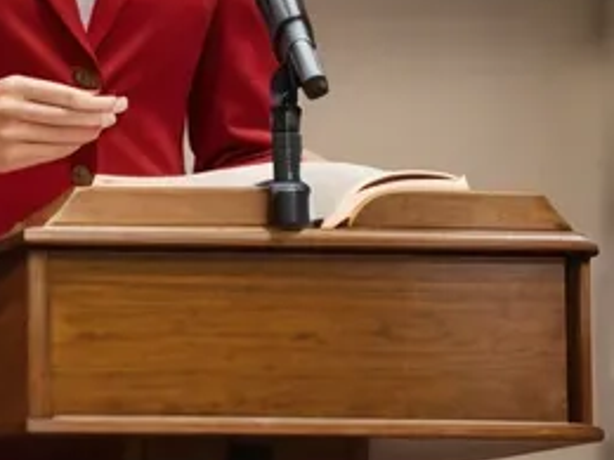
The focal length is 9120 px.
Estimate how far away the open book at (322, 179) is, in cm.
609.4
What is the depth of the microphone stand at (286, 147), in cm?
607.4
